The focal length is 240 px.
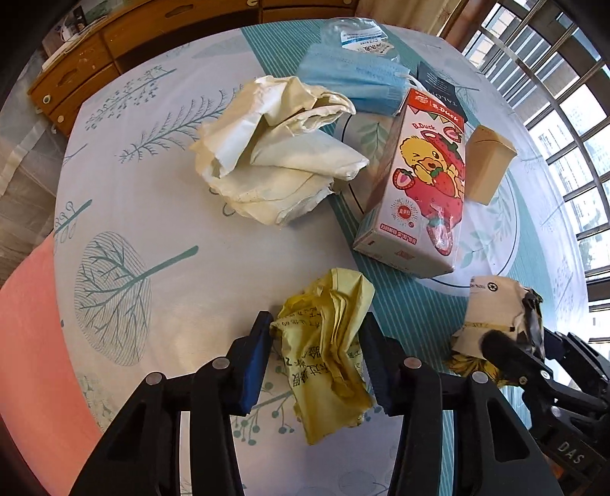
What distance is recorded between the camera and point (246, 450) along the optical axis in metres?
0.11

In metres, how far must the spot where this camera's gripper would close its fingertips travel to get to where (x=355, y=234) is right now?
0.06

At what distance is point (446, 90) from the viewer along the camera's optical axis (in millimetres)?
185

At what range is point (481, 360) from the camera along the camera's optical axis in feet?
0.37

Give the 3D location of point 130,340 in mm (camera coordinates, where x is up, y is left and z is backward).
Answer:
(-53, 124, -115)

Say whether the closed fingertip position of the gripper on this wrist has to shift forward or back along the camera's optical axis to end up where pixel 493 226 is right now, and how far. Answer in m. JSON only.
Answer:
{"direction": "forward", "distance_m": 0.034}

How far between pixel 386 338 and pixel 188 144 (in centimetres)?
18.4

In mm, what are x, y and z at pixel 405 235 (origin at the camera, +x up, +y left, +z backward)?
(13, -44, -106)

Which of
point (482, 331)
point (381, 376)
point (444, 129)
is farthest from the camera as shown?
point (444, 129)

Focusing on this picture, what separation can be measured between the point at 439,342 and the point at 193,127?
24.7 cm

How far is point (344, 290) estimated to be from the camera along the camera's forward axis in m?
0.10

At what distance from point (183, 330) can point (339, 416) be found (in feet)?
0.33

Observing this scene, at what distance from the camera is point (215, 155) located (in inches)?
3.08

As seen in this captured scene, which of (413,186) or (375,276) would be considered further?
(375,276)

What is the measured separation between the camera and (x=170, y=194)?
0.14 metres

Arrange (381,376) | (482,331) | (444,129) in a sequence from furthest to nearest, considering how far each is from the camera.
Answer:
1. (444,129)
2. (482,331)
3. (381,376)

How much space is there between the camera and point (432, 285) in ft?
0.48

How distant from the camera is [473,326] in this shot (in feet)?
0.37

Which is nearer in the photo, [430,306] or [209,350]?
[209,350]

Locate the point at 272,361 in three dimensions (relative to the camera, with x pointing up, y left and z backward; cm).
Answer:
(-5.8, 2.5, -12.6)

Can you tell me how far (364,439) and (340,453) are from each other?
1.9cm

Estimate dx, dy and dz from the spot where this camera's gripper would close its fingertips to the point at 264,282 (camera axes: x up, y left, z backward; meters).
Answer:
(0.023, 0.029, -0.003)

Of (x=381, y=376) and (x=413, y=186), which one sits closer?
(x=381, y=376)

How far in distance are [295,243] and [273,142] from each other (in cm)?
6.2

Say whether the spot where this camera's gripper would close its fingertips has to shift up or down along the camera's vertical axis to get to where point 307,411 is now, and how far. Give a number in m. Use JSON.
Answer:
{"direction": "down", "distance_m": 0.030}

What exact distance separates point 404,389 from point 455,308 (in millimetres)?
111

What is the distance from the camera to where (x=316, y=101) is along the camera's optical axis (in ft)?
0.30
